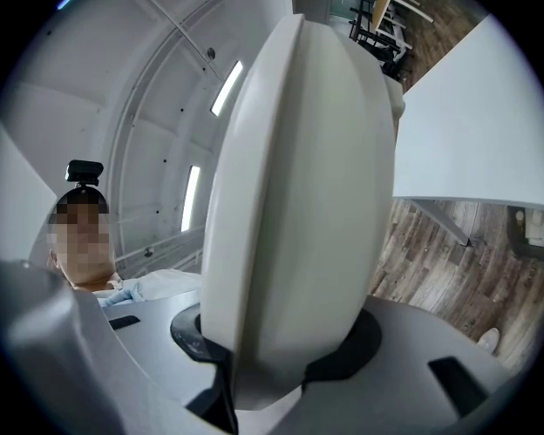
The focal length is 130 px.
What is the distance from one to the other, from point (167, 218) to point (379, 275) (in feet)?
11.613

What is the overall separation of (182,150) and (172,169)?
1.448 ft

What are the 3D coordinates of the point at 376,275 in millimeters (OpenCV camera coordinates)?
(1008, 569, 1012)

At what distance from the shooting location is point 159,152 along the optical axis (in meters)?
1.755

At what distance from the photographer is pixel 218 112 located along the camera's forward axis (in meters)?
1.707

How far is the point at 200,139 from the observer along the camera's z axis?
2.488m

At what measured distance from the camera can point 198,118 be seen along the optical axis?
84.35 inches

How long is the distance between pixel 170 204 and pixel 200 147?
1443 mm

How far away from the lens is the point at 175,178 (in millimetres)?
2296

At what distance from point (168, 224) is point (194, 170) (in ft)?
4.757

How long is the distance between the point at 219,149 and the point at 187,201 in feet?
6.894

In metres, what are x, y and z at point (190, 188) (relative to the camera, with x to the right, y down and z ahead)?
(-1.306, -0.460, 1.894)

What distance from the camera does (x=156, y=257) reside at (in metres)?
2.007

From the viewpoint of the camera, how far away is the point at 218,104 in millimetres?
1626

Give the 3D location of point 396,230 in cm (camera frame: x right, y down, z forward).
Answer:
(121.2, 12.8, 99.3)

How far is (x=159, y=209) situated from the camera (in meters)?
2.143

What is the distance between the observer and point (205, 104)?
2.070 meters

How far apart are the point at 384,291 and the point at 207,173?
4014 mm
